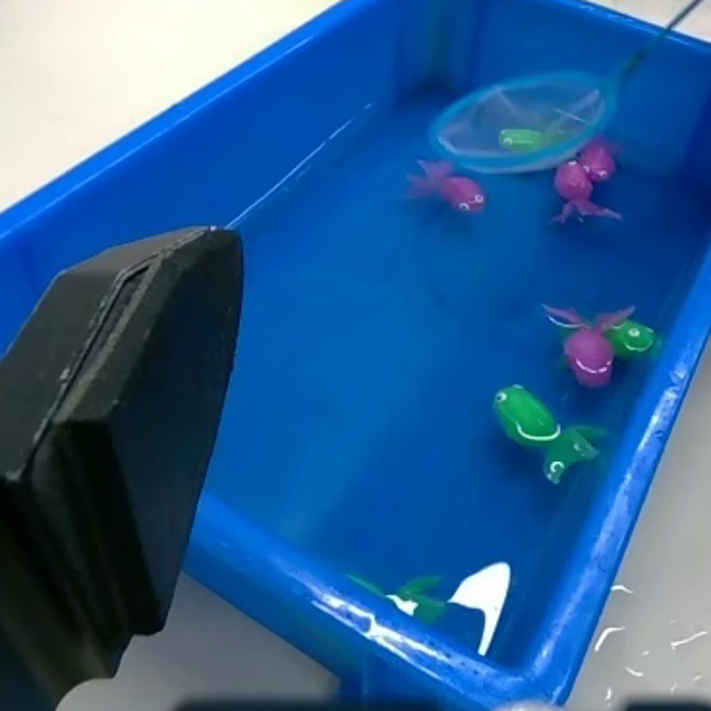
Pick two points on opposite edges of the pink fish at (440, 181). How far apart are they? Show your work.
True span ≈ 3.5 cm
Edges: (415, 173), (484, 196)
Apparent span = sqrt((484 - 415)^2 + (196 - 173)^2) = 73 px
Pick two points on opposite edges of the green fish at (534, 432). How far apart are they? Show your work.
True span ≈ 3.2 cm
Edges: (495, 412), (583, 459)
Apparent span = sqrt((583 - 495)^2 + (459 - 412)^2) = 100 px
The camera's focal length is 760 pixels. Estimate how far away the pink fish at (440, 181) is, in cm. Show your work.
Distance from the camera = focal length * true span / apparent span = 760 * 3.5 / 73 = 36.4 cm
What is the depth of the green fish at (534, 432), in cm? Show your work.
Distance from the camera = focal length * true span / apparent span = 760 * 3.2 / 100 = 24.3 cm
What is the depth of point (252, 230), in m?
0.307
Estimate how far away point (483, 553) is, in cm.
22.5
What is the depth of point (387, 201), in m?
0.341
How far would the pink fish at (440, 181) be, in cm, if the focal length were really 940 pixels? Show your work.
Distance from the camera = focal length * true span / apparent span = 940 * 3.5 / 73 = 45.1 cm
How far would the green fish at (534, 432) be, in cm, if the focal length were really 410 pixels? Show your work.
Distance from the camera = focal length * true span / apparent span = 410 * 3.2 / 100 = 13.1 cm
